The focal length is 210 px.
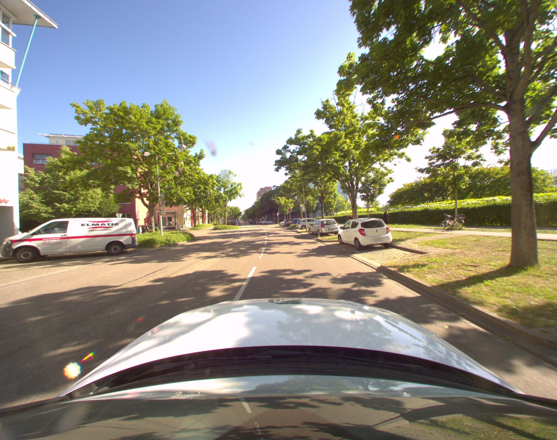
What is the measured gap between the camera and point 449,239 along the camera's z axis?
9.81m

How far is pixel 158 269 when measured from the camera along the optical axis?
7.30 m

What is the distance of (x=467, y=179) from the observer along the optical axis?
41.0 ft

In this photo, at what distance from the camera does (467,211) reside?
634 inches

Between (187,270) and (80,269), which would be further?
(80,269)

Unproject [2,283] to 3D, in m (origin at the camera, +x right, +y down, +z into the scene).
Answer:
(-8.16, 1.85, 6.08)

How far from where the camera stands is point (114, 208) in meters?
34.7

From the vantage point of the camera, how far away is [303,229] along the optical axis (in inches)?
1055

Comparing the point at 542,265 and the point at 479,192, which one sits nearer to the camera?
the point at 542,265

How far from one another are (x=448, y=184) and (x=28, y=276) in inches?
817

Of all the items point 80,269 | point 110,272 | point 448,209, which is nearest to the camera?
point 110,272

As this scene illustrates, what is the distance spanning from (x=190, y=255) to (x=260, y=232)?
15.1 metres

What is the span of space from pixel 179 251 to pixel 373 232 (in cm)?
1020

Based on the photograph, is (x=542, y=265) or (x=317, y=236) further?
(x=317, y=236)

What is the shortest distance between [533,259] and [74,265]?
50.0 feet

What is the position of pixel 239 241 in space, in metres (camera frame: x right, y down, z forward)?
(-3.21, 1.69, 15.67)

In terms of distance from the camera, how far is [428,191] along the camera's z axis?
36.1m

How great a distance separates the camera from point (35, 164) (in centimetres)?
3457

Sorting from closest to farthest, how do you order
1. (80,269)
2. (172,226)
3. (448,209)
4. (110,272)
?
1. (110,272)
2. (80,269)
3. (448,209)
4. (172,226)

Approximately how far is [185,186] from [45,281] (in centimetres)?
1543

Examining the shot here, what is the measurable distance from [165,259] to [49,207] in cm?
2069

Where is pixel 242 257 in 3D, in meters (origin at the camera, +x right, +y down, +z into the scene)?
(-1.68, 1.61, 8.84)

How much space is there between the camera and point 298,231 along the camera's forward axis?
25.1 m
